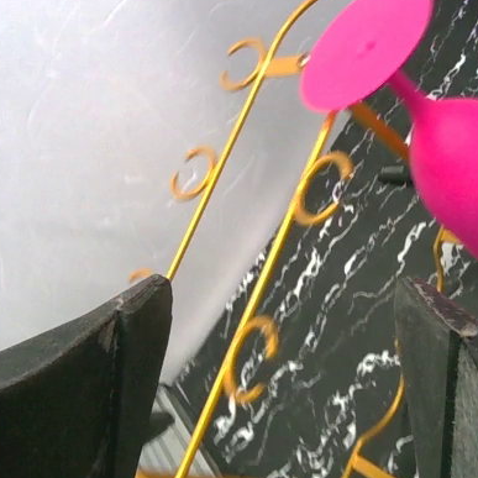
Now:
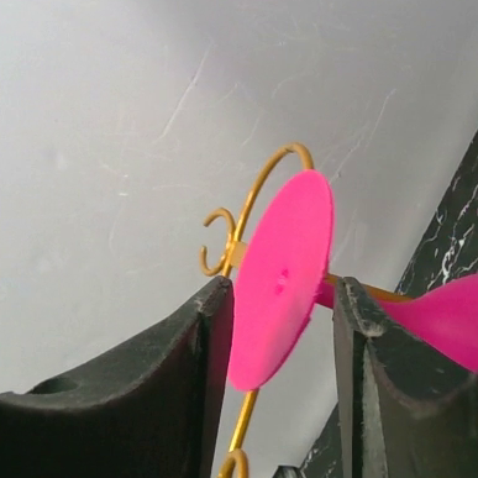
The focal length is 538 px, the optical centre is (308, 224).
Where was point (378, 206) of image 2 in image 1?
[280, 139]
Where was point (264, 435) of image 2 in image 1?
hidden
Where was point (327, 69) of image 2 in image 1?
[260, 3]
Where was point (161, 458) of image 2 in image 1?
on the gripper
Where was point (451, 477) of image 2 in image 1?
on the gripper
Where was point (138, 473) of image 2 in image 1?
on the gripper
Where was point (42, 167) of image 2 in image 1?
out of view
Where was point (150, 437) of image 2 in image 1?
on the gripper
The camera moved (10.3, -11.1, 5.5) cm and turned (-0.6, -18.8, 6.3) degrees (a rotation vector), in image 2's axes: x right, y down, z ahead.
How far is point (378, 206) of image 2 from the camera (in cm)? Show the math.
In image 1: (280, 139)
Lens distortion: small
With the camera's turn undone = (280, 139) rotated by (0.6, 18.8, -6.3) degrees = (450, 124)
Disparity in y = 124 − 206 = -82 px
Pixels from centre = 124 − 224 = -100 px
Depth = (focal length × move down − pixels from centre × move ahead) / disparity = (538 × (-11.1) − (-100) × 5.5) / (-82) = (-5971.8 − (-550)) / (-82) = -5421.8 / (-82) = 66.1 cm
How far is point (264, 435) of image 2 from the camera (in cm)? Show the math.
In image 1: hidden, so can't triangulate
Depth by eye ≈ 73.0 cm
